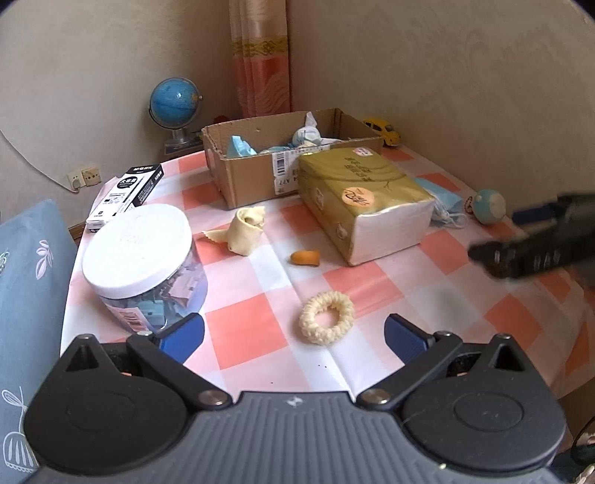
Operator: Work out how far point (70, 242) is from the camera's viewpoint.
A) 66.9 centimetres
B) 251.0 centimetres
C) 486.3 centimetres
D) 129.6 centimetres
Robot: A
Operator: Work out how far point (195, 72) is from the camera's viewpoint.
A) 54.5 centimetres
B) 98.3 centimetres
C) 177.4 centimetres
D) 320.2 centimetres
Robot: B
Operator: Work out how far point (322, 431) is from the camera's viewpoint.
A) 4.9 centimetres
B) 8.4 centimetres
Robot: A
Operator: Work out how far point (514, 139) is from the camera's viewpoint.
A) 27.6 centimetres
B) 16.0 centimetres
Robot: A
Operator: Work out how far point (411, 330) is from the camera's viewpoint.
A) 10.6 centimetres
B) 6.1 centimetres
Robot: A
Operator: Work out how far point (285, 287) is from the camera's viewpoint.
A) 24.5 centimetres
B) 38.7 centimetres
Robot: A
